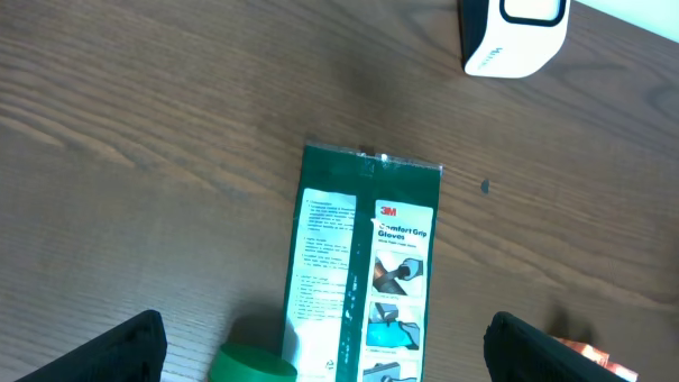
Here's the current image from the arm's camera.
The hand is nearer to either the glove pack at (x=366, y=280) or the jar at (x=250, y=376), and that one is the jar.
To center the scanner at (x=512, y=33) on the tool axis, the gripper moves 18.2 cm to the right and 6.5 cm up.
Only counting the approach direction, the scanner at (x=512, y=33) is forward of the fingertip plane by 31.3 cm.
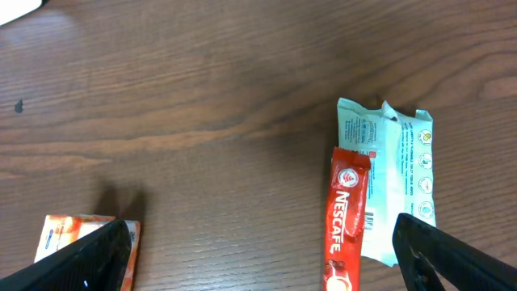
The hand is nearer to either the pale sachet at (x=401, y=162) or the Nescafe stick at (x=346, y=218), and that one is the Nescafe stick.
